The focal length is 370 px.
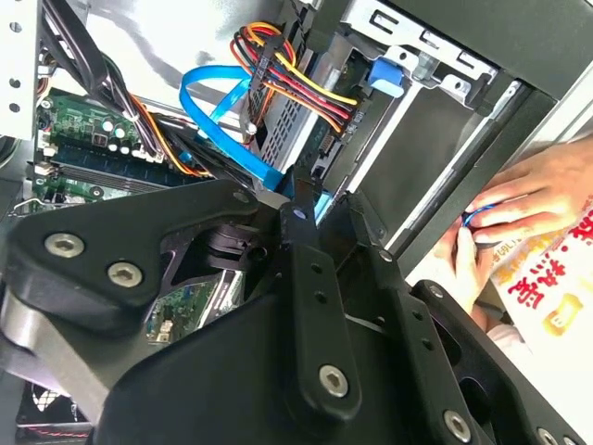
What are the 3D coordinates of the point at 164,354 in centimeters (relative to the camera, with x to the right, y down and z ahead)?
(-2.2, 2.3, 6.2)

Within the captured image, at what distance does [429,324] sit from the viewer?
0.090 metres

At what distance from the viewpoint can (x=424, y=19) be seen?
14.1 centimetres

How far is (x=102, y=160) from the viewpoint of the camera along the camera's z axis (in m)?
0.293

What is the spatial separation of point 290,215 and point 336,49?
108 mm

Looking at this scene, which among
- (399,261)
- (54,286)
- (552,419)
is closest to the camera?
(54,286)

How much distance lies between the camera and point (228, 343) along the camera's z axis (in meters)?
0.069

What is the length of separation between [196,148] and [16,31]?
14.6 cm

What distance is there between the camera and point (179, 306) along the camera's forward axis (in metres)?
0.450

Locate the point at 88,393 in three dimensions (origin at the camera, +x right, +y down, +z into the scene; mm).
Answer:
(-34, 29, 61)

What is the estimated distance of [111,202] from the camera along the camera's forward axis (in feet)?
0.269

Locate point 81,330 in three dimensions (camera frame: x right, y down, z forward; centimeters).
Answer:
(-3.8, 1.9, 6.4)

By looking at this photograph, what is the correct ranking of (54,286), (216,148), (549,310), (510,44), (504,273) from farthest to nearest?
(504,273), (549,310), (216,148), (510,44), (54,286)

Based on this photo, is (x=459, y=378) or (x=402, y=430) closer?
(x=402, y=430)

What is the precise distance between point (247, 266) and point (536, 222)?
410 mm

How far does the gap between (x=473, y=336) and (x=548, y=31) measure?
138mm

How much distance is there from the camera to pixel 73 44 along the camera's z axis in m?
0.160

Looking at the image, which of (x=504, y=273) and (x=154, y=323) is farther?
(x=504, y=273)

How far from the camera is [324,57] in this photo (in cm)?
18.9

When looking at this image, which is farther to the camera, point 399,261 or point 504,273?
point 504,273

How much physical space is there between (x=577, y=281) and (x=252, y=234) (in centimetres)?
66.3

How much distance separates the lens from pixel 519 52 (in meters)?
0.159

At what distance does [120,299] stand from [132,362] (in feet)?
0.037
